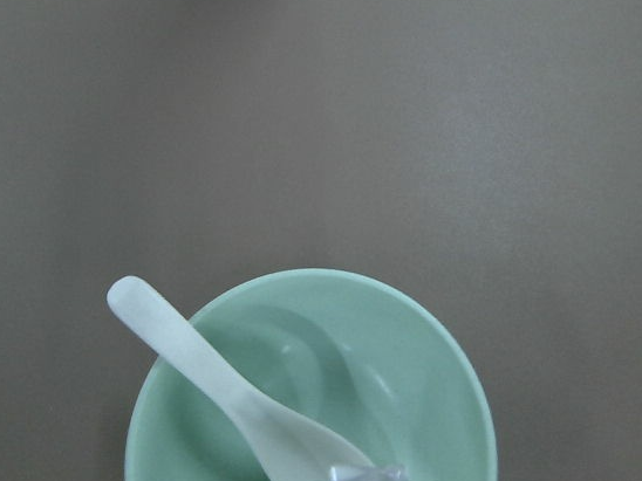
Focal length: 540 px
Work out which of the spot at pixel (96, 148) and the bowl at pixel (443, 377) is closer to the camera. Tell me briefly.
It looks like the bowl at pixel (443, 377) is nearer.
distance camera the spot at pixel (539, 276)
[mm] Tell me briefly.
Around 279 mm.
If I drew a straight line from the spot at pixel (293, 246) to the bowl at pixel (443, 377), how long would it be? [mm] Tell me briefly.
They're about 116 mm apart.
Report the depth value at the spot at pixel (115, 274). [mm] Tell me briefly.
The camera is 298 mm from the spot at pixel (115, 274).
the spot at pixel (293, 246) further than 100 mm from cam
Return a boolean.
True
